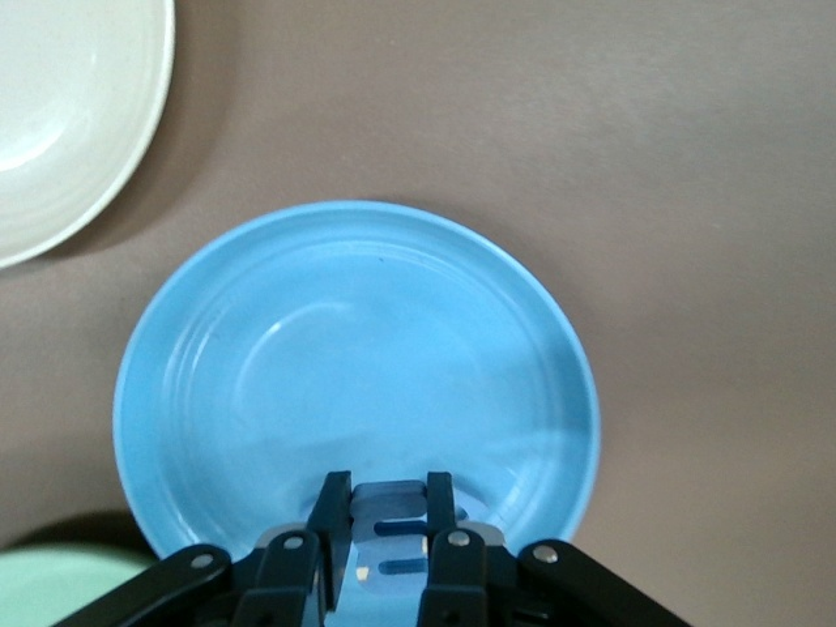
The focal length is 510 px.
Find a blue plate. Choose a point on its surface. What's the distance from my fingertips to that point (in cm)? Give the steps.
Where the fingertips would meet: pixel (387, 499), depth ≈ 16.4 cm
Blue plate: pixel (363, 338), depth ≈ 22.0 cm
Forward = object depth − fingertip depth = 22.0 − 16.4 = 5.6 cm
Right of the fingertips ≈ -1.4 cm
Down from the fingertips ≈ -5.0 cm
Straight-line distance = √(forward² + right² + down²) = √(5.6² + (-1.4)² + (-5.0)²) = 7.6 cm
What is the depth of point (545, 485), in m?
0.223
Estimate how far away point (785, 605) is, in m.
0.256
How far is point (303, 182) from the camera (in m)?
0.211
